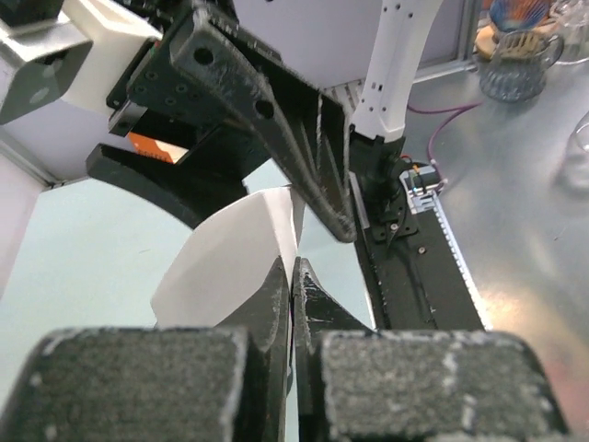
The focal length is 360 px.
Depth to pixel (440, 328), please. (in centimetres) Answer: approximately 48.5 centimetres
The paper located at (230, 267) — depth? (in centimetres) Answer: approximately 16.2 centimetres
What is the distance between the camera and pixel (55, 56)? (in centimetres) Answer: approximately 14.6 centimetres
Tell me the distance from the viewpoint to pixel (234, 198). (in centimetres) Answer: approximately 23.9 centimetres
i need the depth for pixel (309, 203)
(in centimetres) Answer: approximately 17.9 centimetres
